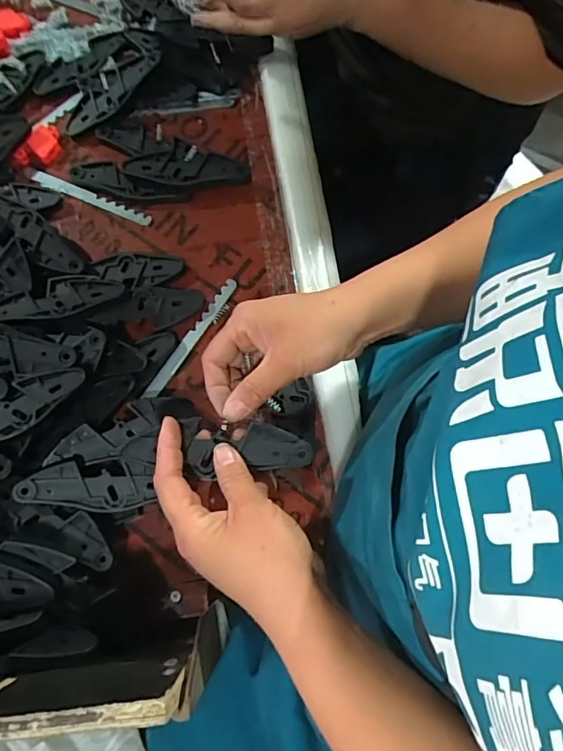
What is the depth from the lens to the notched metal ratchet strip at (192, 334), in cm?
46.2
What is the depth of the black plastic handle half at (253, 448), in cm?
33.9
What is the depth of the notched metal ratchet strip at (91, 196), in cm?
51.0
